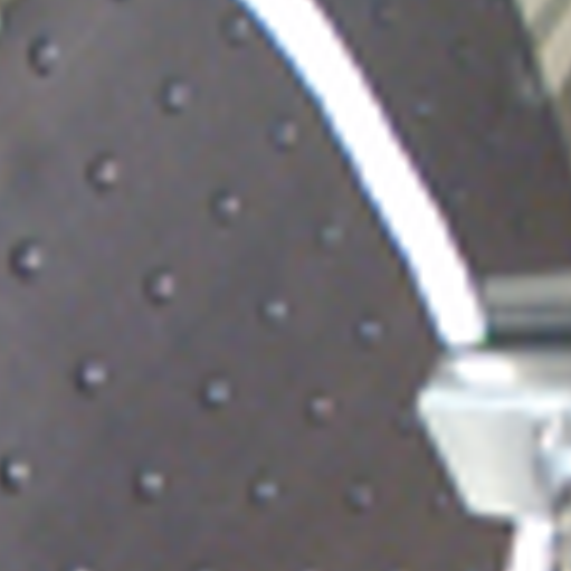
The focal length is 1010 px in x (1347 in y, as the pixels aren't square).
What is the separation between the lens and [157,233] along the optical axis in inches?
9.32

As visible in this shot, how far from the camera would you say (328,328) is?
27.2 cm

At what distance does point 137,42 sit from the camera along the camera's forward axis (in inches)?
9.23

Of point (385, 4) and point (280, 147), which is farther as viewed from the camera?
point (385, 4)

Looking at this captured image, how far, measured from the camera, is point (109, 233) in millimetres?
228

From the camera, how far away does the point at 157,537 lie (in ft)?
0.768

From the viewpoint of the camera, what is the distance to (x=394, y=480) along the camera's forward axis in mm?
288

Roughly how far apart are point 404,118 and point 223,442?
0.095 m

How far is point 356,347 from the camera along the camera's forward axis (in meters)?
0.280

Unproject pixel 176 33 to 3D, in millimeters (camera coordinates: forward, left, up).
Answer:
(242, 26, 46)

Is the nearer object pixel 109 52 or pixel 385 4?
pixel 109 52

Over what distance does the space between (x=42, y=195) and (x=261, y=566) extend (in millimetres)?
92

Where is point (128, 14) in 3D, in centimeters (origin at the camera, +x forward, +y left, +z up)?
(23.3, 3.7, 4.8)

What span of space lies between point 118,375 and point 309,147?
7.4 cm

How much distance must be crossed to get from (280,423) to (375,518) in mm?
42

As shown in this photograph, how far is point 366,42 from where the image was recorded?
286 millimetres

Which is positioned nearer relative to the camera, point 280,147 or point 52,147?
point 52,147

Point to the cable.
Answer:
[375,195]
